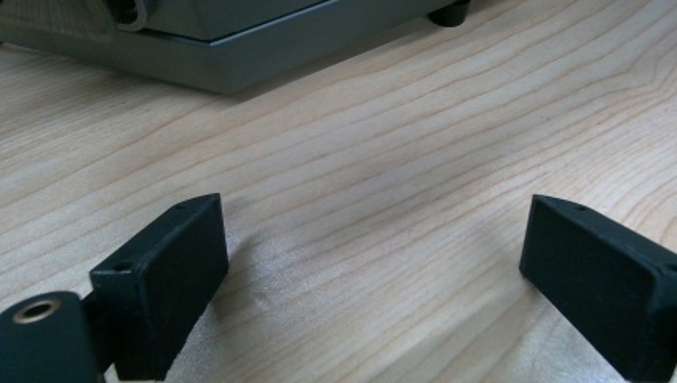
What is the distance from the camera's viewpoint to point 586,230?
71mm

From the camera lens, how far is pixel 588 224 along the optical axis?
73 mm

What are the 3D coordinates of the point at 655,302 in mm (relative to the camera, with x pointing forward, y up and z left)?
(61, -20, -56)

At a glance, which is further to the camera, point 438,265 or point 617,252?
point 438,265

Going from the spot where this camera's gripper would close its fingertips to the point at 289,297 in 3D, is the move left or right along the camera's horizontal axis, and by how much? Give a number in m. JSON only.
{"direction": "left", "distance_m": 0.026}

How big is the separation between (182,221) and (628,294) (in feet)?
0.294

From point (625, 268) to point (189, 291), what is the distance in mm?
89

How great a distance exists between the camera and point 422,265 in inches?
4.90

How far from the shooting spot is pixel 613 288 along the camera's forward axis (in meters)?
0.065

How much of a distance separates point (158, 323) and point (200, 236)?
20mm

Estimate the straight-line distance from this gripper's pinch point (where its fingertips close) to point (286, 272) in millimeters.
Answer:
35

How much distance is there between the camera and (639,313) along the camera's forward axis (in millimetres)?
61

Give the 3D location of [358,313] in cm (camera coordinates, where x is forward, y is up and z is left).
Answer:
(11.3, -4.0, -0.6)

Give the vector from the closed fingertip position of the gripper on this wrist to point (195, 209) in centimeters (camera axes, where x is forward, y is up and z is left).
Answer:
(-2.9, 0.3, 4.5)

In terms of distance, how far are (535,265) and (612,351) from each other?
0.027 meters

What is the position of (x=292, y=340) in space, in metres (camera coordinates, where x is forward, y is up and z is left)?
(0.107, -0.046, 0.014)

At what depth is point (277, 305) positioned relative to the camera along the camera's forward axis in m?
0.113

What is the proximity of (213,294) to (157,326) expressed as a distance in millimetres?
22

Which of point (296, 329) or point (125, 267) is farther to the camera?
point (296, 329)

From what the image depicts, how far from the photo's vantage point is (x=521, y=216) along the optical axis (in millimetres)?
138

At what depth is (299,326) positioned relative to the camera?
0.109 m

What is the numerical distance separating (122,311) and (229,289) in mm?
36

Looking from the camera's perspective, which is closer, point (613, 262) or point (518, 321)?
point (613, 262)

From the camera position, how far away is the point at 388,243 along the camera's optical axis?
128 mm
